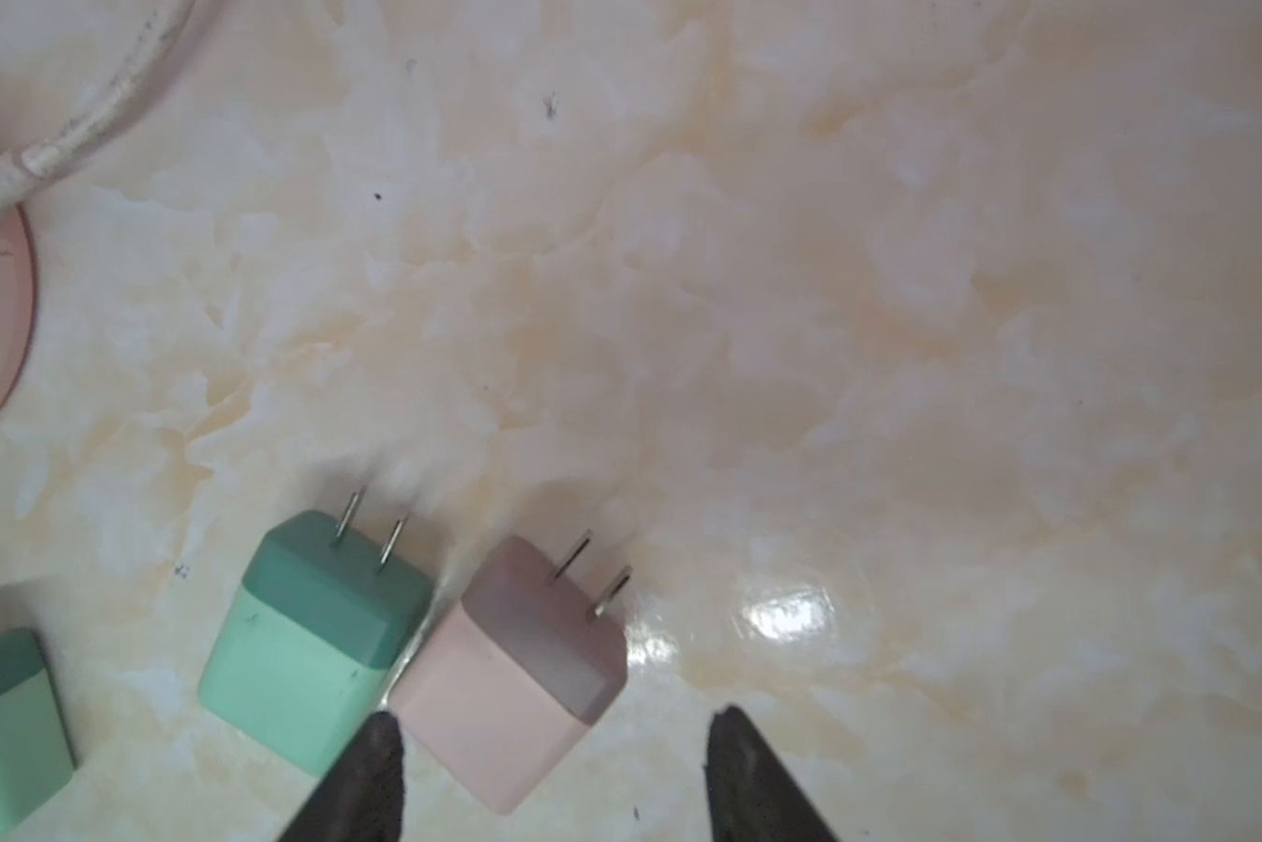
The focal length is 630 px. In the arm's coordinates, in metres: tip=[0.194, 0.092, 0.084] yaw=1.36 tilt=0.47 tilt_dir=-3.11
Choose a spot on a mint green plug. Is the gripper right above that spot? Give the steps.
Mint green plug: at (332, 602)
Where the gripper would land: (577, 628)
Gap right in the picture ≈ -0.058 m
Gap up in the picture ≈ 0.003 m
Picture right, in the arm's axes = (cos(yaw), sin(yaw)) = (cos(1.36), sin(1.36)) = (0.209, 0.978)
Picture up, in the arm's axes = (-sin(yaw), cos(yaw)) = (-0.978, 0.209)
Move = gap right × picture right + gap up × picture up = -0.058 × (0.209, 0.978) + 0.003 × (-0.978, 0.209) = (-0.015, -0.056) m
Target = tip + move = (0.194, 0.092) + (-0.015, -0.056) = (0.179, 0.036) m
Length of the move = √((-0.015)² + (-0.056)²) = 0.058 m
Lined up (within 0.02 m)? 0.058 ≥ 0.02, so no
